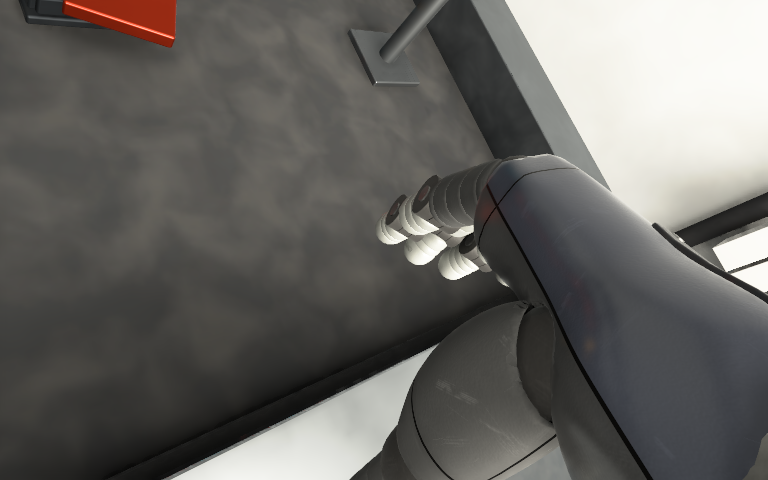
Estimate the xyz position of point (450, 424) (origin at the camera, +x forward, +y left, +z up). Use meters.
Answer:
(0.102, -0.013, -0.036)

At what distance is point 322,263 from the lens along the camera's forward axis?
424 millimetres

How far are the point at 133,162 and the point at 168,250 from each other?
6.9 centimetres

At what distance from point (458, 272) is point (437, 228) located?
42 millimetres

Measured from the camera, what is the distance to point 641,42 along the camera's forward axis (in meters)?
1.810

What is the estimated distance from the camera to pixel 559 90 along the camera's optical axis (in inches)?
80.89

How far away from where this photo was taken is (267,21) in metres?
0.505

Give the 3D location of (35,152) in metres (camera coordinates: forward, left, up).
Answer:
(0.333, 0.221, 0.056)

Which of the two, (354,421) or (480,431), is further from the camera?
(354,421)

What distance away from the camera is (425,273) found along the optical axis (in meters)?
0.486

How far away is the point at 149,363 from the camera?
32.0 centimetres

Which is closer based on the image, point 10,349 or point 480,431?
point 480,431

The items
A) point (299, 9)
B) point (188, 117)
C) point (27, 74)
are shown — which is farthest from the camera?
point (299, 9)

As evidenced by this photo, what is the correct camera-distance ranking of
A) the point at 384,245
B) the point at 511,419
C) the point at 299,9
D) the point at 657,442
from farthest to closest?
the point at 299,9 > the point at 384,245 > the point at 511,419 > the point at 657,442

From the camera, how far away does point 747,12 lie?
158.3 cm

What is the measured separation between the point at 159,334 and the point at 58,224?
91 millimetres

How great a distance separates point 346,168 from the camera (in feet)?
1.588

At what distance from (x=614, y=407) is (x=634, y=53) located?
206.4cm

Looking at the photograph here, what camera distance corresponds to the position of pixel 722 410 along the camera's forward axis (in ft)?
0.215

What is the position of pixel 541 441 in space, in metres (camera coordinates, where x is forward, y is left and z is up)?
(0.097, -0.029, -0.037)

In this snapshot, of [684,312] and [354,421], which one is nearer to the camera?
[684,312]

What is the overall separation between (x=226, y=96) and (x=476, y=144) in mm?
304

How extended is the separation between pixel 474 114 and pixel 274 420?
452 millimetres
